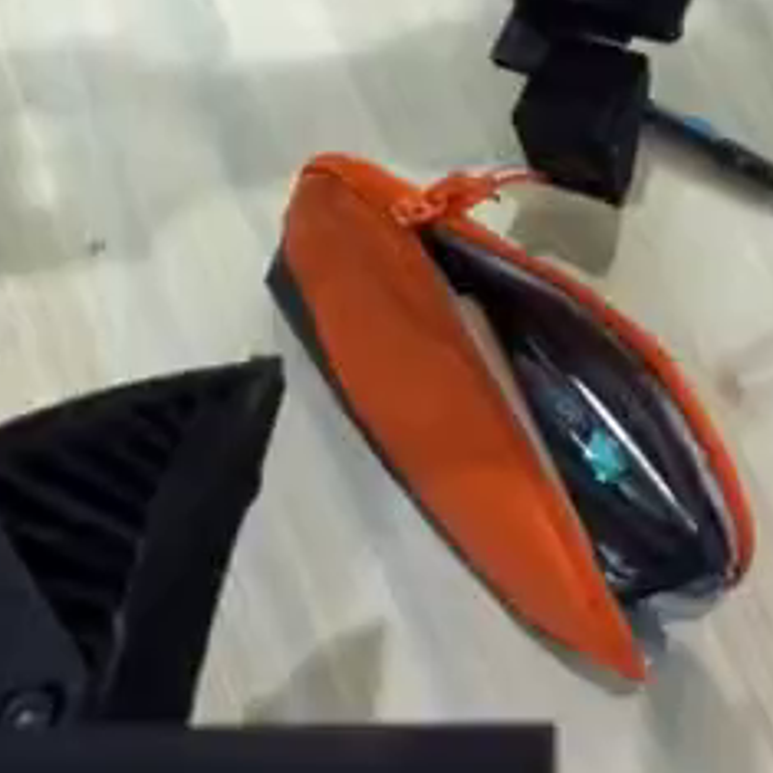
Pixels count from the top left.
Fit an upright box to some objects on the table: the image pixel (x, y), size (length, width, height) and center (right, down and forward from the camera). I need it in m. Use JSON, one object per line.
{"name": "orange pencil case", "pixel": [570, 462], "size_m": [0.216, 0.098, 0.095], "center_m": [0.044, 0.004, 0.466]}

